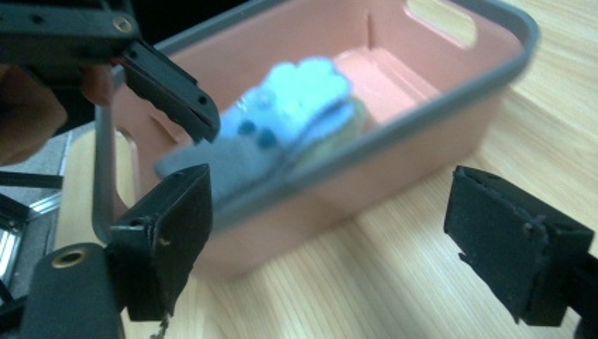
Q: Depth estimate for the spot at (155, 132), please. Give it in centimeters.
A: Depth: 29.0 centimeters.
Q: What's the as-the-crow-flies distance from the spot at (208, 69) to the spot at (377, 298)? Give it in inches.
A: Close to 9.5 inches.
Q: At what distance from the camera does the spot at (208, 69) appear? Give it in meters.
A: Around 0.288 meters.
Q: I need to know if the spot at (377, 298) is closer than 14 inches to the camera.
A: Yes
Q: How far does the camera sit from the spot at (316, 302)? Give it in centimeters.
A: The camera is 19.6 centimeters from the spot at (316, 302).
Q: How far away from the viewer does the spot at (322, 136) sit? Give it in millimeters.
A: About 205 millimeters from the camera.
